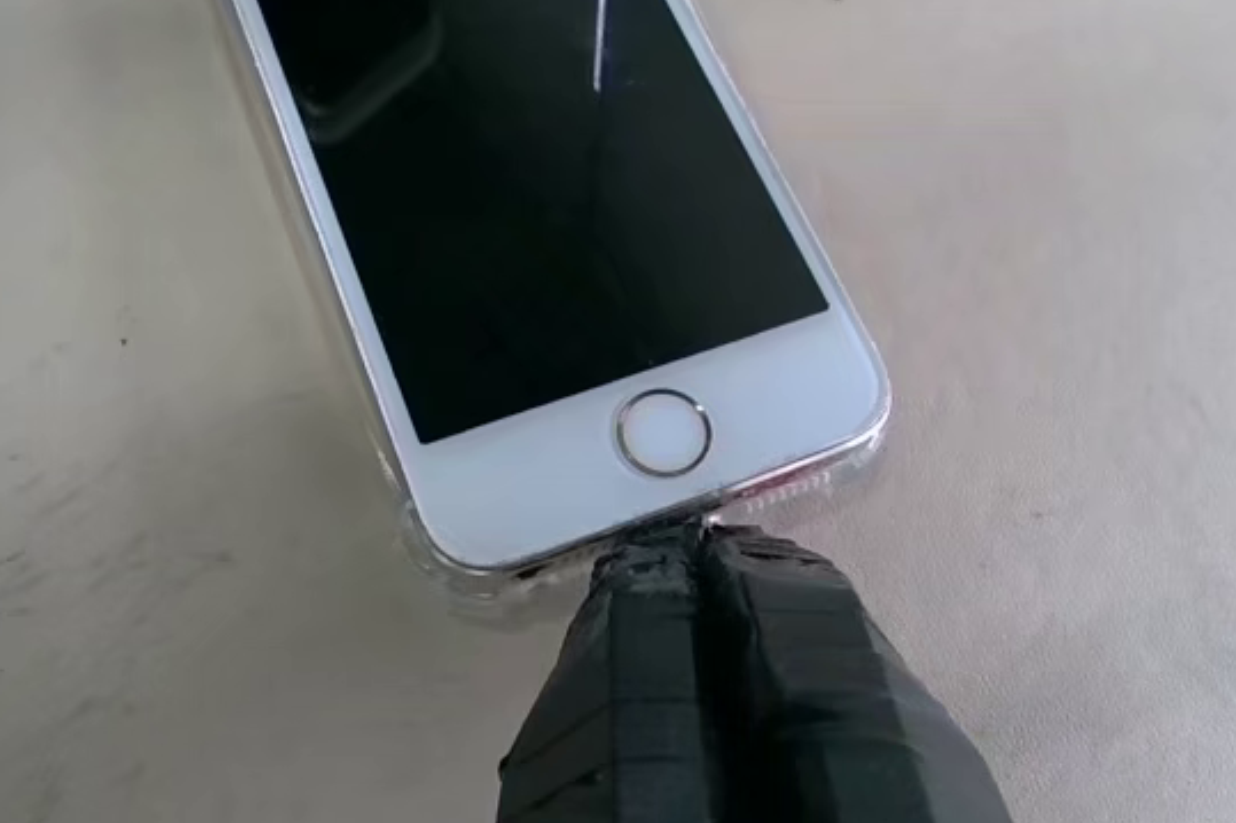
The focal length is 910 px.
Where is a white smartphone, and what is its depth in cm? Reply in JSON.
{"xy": [608, 338], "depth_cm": 10.6}
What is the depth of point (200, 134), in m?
0.124
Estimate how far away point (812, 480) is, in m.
0.110
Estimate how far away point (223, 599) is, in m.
0.104
